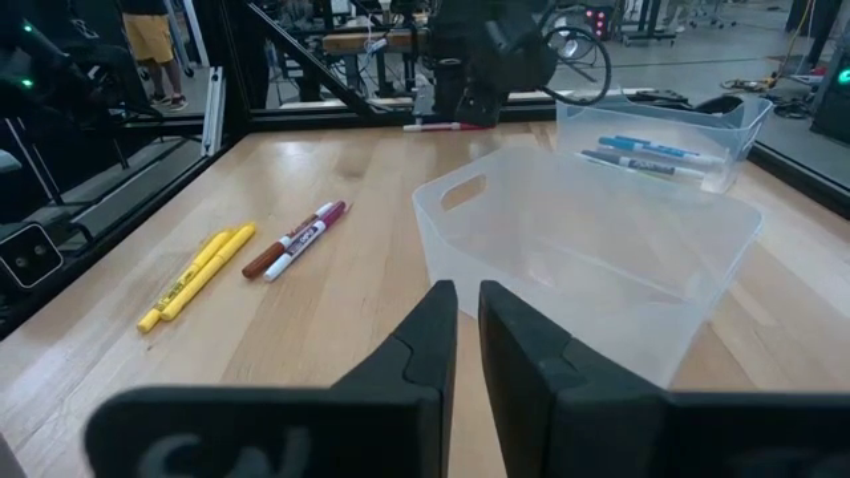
What's the camera depth reading for the yellow marker located at (243, 234)?

42.2 cm

Horizontal alignment with the yellow marker located at (243, 234) requires moving which way, left or right?

Left

